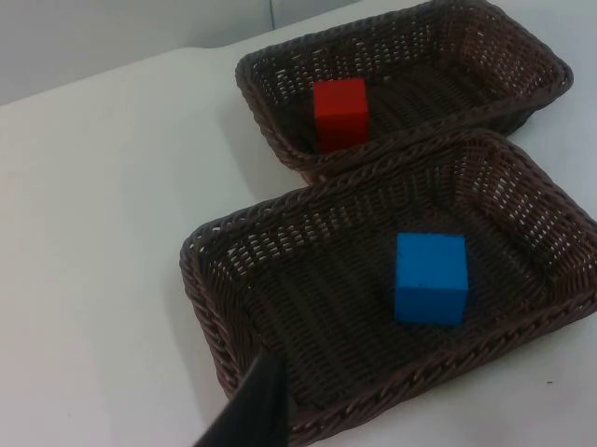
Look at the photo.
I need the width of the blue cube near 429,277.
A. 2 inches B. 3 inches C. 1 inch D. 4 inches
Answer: A
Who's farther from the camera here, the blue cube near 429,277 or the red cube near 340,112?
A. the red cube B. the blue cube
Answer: A
